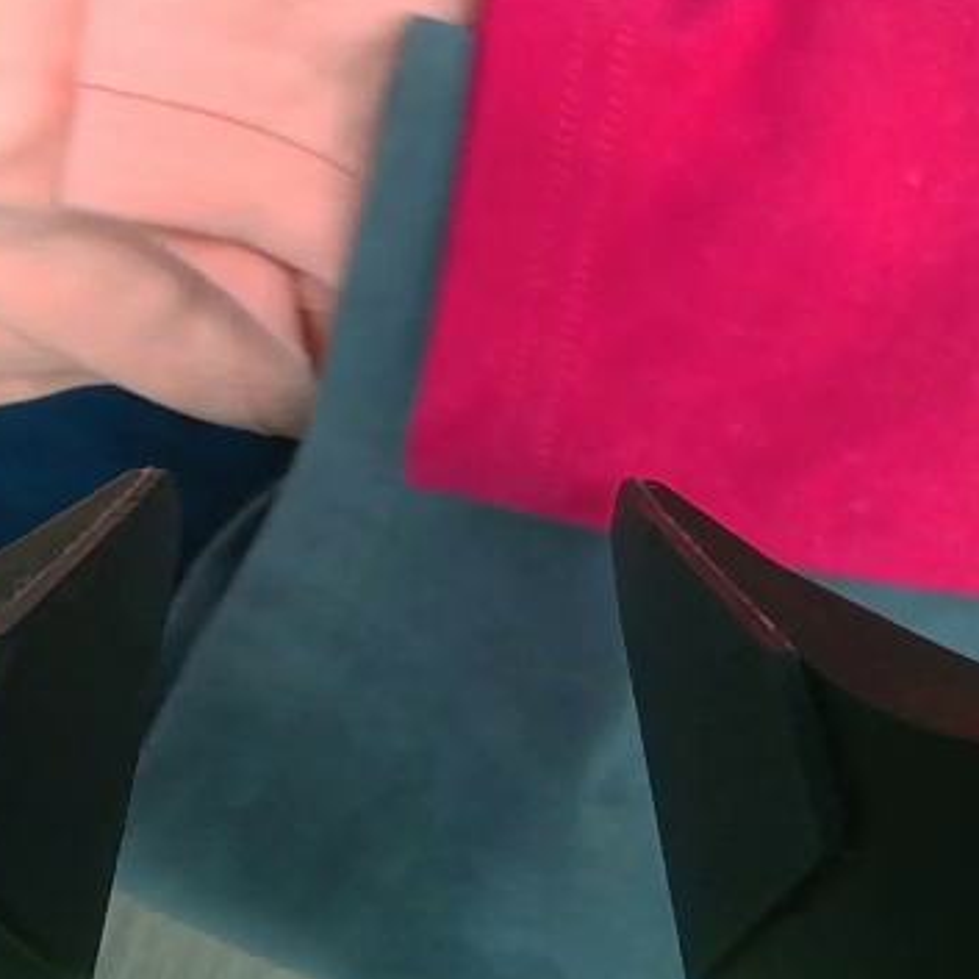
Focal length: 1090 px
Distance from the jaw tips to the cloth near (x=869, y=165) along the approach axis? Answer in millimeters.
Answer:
46 mm
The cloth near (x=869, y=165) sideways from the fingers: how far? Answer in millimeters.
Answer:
71 mm to the right
